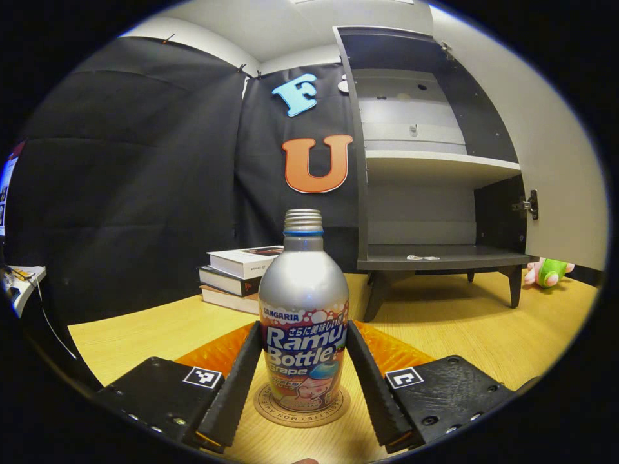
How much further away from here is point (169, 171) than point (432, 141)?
~15.1 cm
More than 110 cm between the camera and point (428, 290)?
No
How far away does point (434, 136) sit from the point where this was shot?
~48.8 cm
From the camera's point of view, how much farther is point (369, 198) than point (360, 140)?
~23.5 cm
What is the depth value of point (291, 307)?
~10.1 cm
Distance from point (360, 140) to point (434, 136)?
~37.5 cm
